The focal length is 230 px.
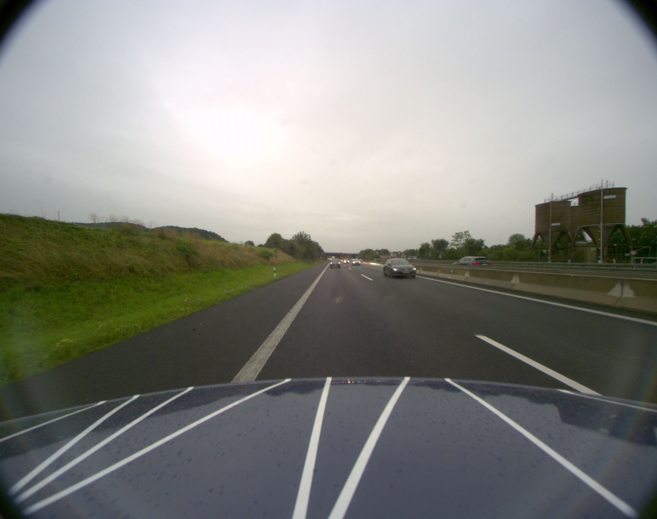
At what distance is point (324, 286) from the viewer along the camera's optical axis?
1402 cm

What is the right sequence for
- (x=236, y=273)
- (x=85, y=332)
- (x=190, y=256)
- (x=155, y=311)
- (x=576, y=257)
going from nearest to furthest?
1. (x=85, y=332)
2. (x=155, y=311)
3. (x=190, y=256)
4. (x=236, y=273)
5. (x=576, y=257)

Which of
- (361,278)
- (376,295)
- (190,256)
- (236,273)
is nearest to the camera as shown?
(376,295)

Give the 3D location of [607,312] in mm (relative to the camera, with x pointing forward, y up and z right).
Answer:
(6239, -1366, 7521)

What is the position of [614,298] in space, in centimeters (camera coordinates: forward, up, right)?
(630, -100, 776)

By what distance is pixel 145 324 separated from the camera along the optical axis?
616 cm

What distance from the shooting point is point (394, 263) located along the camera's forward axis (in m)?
20.5

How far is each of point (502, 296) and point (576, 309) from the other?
2.35 meters

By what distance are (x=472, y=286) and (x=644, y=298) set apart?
625 centimetres

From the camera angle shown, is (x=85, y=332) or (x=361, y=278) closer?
(x=85, y=332)

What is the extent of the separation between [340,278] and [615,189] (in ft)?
203

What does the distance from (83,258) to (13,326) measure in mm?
4341

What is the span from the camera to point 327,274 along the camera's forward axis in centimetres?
2425

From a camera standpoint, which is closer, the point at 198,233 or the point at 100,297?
the point at 100,297

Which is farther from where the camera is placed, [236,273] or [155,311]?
[236,273]

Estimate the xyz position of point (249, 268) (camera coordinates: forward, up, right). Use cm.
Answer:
(2348, -66, -813)

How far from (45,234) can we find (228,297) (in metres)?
7.32

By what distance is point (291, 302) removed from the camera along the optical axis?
9068 mm

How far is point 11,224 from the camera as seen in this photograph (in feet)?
28.1

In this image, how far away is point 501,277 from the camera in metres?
10.6

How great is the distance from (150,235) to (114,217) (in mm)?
2075

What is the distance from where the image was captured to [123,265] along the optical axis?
33.1 ft

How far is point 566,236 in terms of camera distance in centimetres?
6144
